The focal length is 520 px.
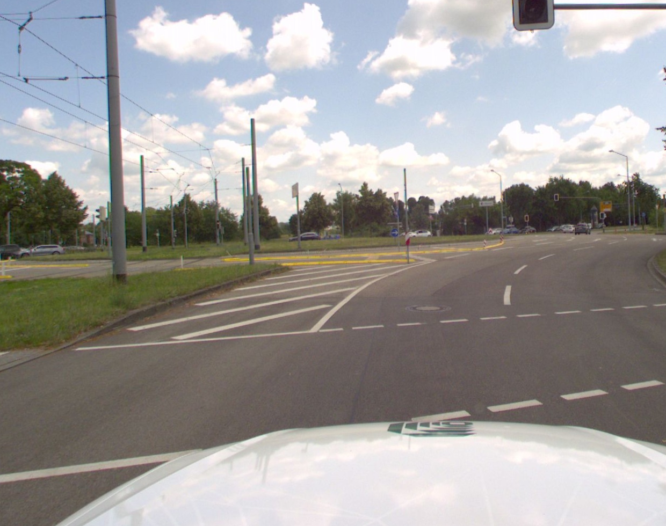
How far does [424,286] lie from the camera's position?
12.6 meters

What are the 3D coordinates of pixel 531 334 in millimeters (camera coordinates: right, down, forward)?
(2796, 985, 6946)

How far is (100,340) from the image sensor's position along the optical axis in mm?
8119

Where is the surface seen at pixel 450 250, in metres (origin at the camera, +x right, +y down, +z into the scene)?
(6.43, -0.63, 27.09)

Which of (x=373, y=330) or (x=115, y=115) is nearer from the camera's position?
(x=373, y=330)

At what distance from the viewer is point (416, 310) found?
9264 millimetres

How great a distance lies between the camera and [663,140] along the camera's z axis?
1898 cm

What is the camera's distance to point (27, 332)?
8280mm

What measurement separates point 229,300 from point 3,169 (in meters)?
79.9

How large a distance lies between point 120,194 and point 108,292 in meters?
3.51

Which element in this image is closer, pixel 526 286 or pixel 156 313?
pixel 156 313

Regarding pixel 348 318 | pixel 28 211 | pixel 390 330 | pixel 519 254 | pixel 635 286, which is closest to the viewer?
pixel 390 330

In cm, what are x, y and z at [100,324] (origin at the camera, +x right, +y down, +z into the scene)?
(-338, 88, 869)

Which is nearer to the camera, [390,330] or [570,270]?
[390,330]

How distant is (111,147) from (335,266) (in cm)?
847

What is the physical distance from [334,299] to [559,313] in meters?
4.63

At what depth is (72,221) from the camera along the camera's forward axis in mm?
78855

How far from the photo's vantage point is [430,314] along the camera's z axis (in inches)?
344

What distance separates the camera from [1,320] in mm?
9600

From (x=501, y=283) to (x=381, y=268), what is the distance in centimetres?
615

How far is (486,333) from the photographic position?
23.4 feet

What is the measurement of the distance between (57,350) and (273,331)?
2.69 m

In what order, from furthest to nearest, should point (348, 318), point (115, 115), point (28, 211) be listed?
point (28, 211) → point (115, 115) → point (348, 318)
